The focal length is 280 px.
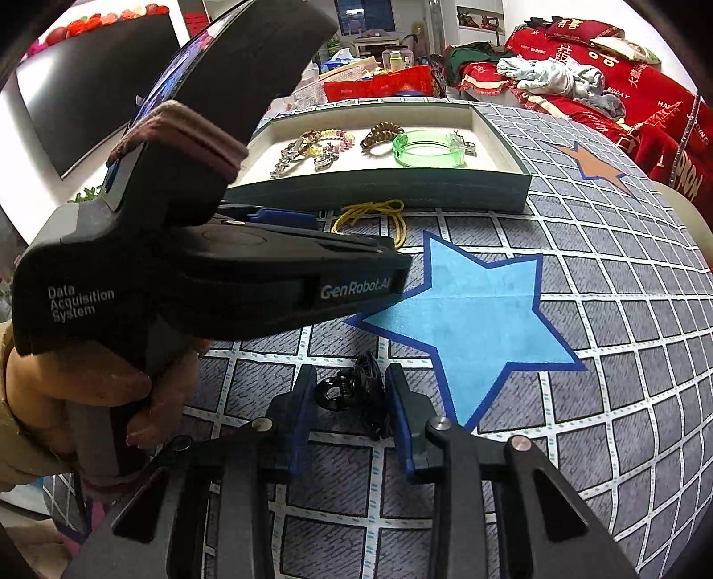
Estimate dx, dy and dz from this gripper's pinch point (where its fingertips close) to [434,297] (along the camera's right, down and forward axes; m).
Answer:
(0.048, -0.041, 0.022)

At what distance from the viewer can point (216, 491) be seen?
0.102 metres

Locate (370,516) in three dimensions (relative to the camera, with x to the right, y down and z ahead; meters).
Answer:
(0.010, 0.092, 0.092)

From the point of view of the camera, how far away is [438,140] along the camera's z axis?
263 mm

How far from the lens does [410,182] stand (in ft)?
0.593

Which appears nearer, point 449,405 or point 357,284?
point 357,284

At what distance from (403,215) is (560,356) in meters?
0.146

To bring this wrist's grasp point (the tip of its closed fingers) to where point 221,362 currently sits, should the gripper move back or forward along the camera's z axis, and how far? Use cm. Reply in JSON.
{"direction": "forward", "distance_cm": 2.0}

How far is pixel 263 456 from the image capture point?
6.7 cm

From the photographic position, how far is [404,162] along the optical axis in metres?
0.233

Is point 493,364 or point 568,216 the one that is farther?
point 568,216

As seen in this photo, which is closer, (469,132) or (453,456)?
(453,456)

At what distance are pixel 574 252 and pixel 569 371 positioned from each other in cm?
9.9

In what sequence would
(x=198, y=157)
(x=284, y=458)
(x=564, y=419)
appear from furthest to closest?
(x=564, y=419)
(x=284, y=458)
(x=198, y=157)

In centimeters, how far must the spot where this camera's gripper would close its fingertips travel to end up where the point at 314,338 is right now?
3.3

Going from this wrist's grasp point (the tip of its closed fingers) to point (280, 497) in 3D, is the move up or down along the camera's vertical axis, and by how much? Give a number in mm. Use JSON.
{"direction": "down", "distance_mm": 53}

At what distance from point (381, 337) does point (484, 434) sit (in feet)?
0.240

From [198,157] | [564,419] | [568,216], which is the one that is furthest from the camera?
[568,216]

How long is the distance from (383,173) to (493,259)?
96 millimetres

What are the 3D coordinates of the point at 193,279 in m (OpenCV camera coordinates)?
(-0.031, -0.005, 0.049)

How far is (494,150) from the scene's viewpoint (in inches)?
8.62

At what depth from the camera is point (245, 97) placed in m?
0.046

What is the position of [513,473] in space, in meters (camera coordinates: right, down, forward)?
(0.044, 0.046, 0.053)

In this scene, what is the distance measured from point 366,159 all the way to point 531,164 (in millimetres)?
189

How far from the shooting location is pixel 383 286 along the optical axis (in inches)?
3.91

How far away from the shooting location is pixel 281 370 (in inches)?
5.55

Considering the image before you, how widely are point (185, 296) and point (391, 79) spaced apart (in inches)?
34.91
